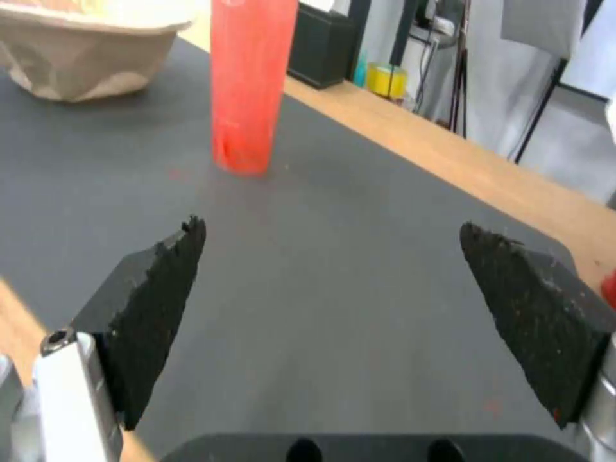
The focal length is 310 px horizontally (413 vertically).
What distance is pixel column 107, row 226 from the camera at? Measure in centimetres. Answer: 21.2 centimetres
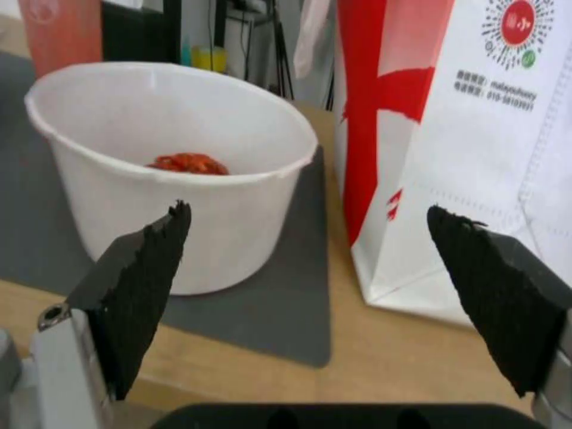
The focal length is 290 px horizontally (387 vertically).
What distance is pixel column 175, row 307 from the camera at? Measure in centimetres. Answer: 22.8 centimetres
